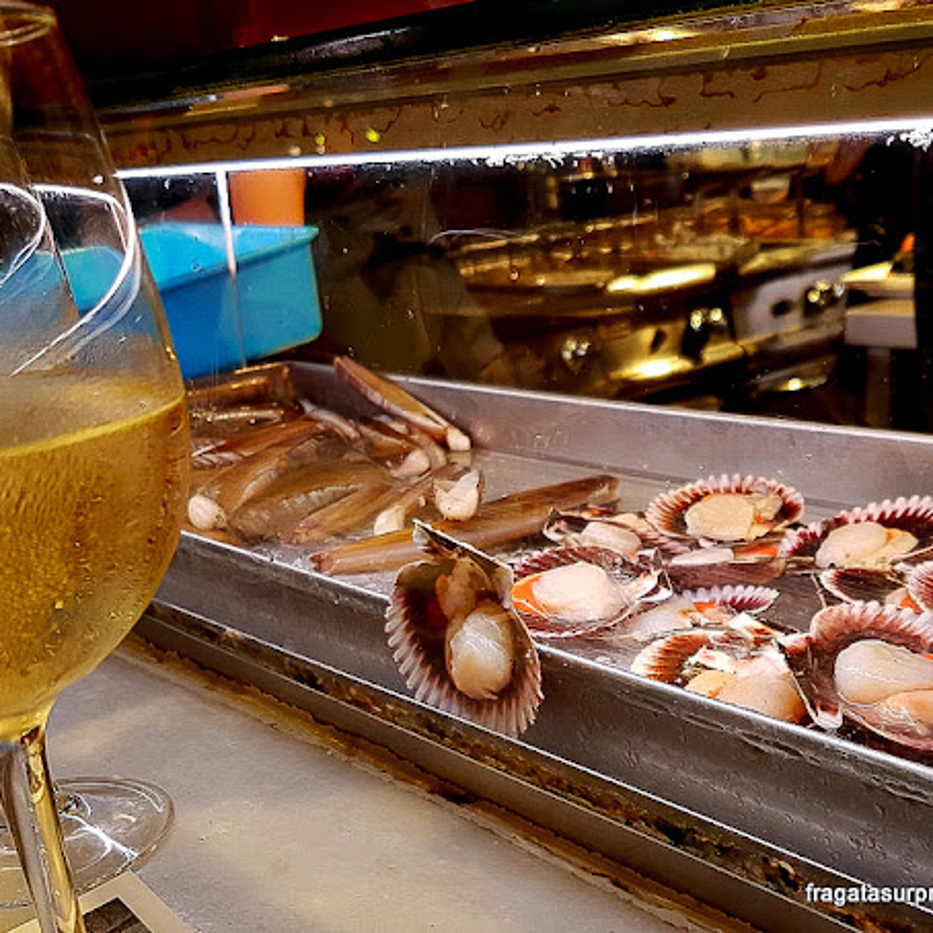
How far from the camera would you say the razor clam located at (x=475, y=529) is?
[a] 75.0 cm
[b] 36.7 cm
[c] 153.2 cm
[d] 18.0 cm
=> [a]
